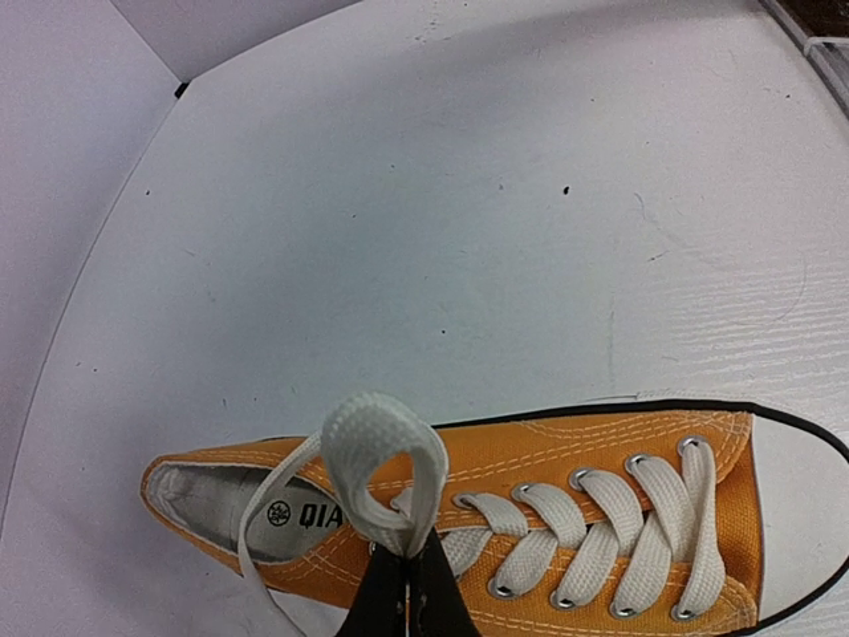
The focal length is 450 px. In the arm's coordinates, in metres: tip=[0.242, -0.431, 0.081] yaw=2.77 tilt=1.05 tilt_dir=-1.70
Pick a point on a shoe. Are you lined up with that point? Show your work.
Shoe: pixel (655, 518)
Spot straight below the gripper: (494, 546)
Gap right in the picture ≈ 0.056 m
Gap up in the picture ≈ -0.001 m
Picture right, in the arm's axes = (cos(yaw), sin(yaw)) = (cos(2.77), sin(2.77)) = (-0.932, 0.363)
Picture up, in the arm's axes = (-sin(yaw), cos(yaw)) = (-0.363, -0.932)
Move = gap right × picture right + gap up × picture up = 0.056 × (-0.932, 0.363) + (-0.001) × (-0.363, -0.932) = (-0.052, 0.021) m
New position = tip + move = (0.242, -0.431) + (-0.052, 0.021) = (0.190, -0.410) m
Length of the move = √((-0.052)² + 0.021²) = 0.056 m
Lined up (within 0.02 m)? 0.056 ≥ 0.02, so no
